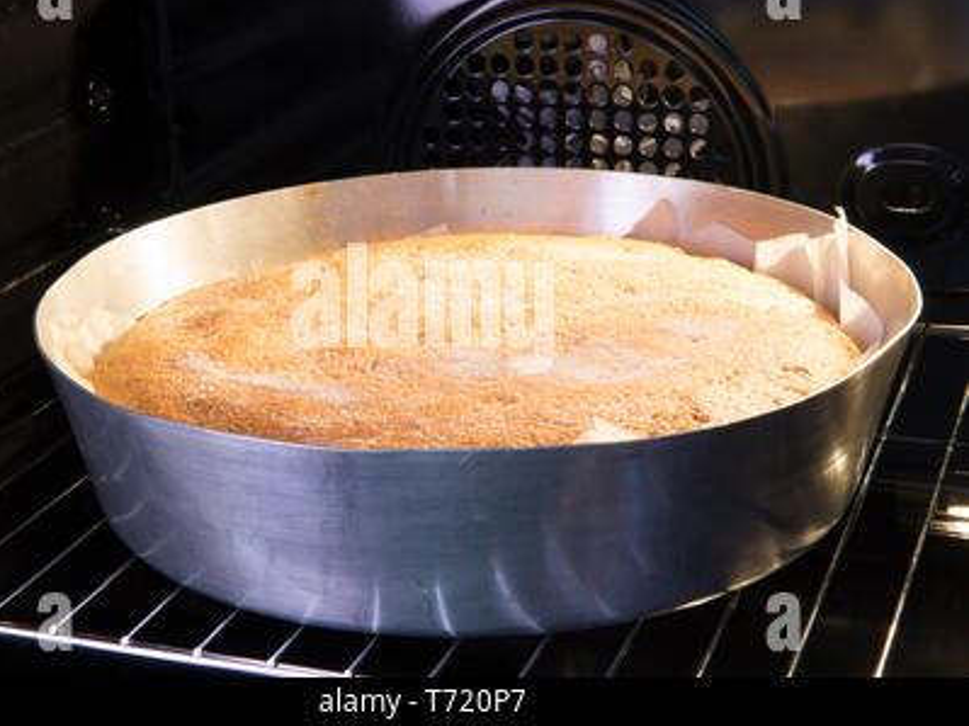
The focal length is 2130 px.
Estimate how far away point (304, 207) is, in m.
0.911
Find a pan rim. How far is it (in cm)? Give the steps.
Location: (491, 452)
Edges: (32, 336), (921, 307)
Size in the image = sqrt((921 - 32)^2 + (336 - 307)^2) = 889 px
Physical size: about 26.7 cm
Distance = focal length * physical size / size in the image = 2130 * 26.7 / 889 = 64.0 cm
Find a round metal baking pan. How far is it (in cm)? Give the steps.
Location: (467, 496)
Edges: (74, 423), (860, 452)
Size in the image = sqrt((860 - 74)^2 + (452 - 423)^2) = 787 px
Physical size: about 25.2 cm
Distance = focal length * physical size / size in the image = 2130 * 25.2 / 787 = 68.2 cm
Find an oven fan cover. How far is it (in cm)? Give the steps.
Location: (588, 93)
Edges: (423, 78), (763, 108)
Size in the image = sqrt((763 - 423)^2 + (108 - 78)^2) = 341 px
Physical size: about 14.2 cm
Distance = focal length * physical size / size in the image = 2130 * 14.2 / 341 = 88.7 cm
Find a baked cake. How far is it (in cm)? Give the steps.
Location: (477, 343)
Edges: (98, 358), (841, 336)
Size in the image = sqrt((841 - 98)^2 + (358 - 336)^2) = 743 px
Physical size: about 28.0 cm
Distance = focal length * physical size / size in the image = 2130 * 28.0 / 743 = 80.3 cm
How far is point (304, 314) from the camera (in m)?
0.840
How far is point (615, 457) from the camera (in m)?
0.648
